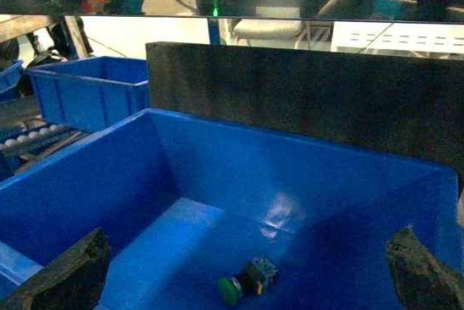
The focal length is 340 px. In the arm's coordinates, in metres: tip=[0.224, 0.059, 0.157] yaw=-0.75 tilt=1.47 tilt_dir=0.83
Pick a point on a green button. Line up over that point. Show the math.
Green button: at (245, 278)
Where the gripper would land: below the image
Offset right in the image ≈ -0.011 m
Offset up in the image ≈ 0.201 m
Image right, in the arm's axes = (cos(yaw), sin(yaw)) = (cos(-0.75), sin(-0.75)) = (0.732, -0.682)
Image up, in the arm's axes = (-sin(yaw), cos(yaw)) = (0.682, 0.732)
Move = offset right × image right + offset up × image up = -0.011 × (0.732, -0.682) + 0.201 × (0.682, 0.732) = (0.129, 0.155) m
New position = tip + move = (0.224, 0.059) + (0.129, 0.155) = (0.353, 0.214) m
Distance to move = √(0.129² + 0.155²) = 0.202 m
Lined up before the move (within 0.02 m)? 0.202 ≥ 0.02, so no
